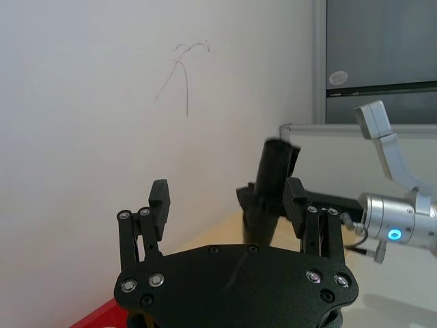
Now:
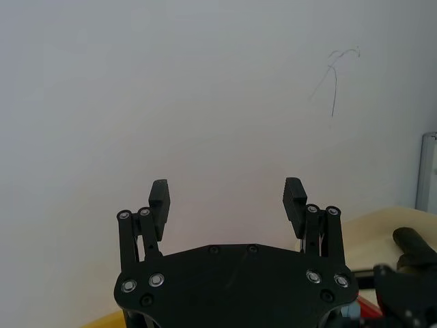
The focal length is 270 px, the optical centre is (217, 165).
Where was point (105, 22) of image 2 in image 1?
out of view
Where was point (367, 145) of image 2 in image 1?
[230, 142]
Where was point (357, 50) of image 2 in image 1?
[205, 44]
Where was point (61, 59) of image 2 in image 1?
out of view
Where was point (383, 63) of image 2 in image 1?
[234, 59]
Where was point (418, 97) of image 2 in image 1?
[271, 92]
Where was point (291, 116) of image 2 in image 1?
[137, 118]
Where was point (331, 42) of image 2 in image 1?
[174, 33]
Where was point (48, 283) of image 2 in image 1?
out of view
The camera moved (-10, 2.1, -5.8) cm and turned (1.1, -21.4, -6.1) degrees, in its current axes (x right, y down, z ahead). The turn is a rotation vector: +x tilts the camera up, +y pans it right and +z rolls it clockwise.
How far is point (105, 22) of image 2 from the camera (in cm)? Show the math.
In image 1: out of view, so can't triangulate
Depth by eye ≈ 34.2 cm
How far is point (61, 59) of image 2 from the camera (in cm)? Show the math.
In image 1: out of view, so can't triangulate
Depth by eye ≈ 32.8 cm
